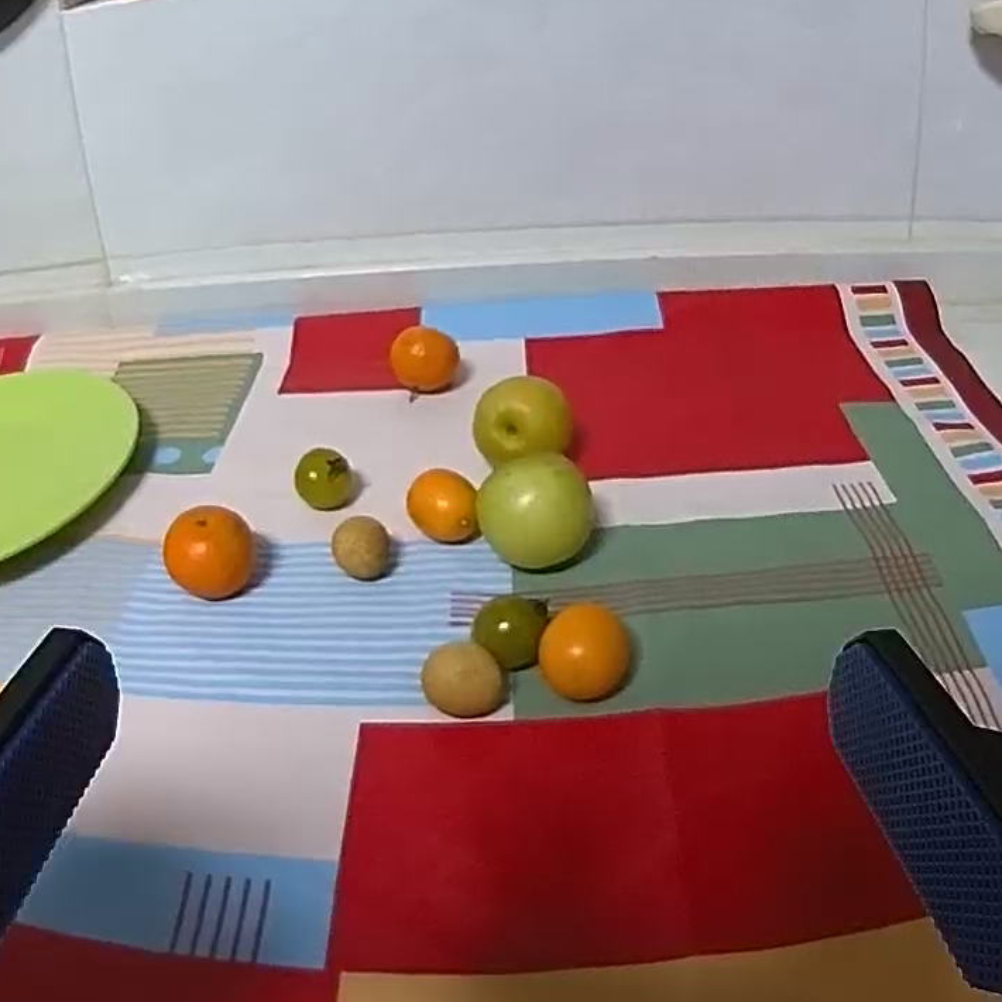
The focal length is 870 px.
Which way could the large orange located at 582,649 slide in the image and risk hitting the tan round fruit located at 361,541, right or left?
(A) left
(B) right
A
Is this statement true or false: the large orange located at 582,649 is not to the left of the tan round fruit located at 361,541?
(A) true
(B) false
A
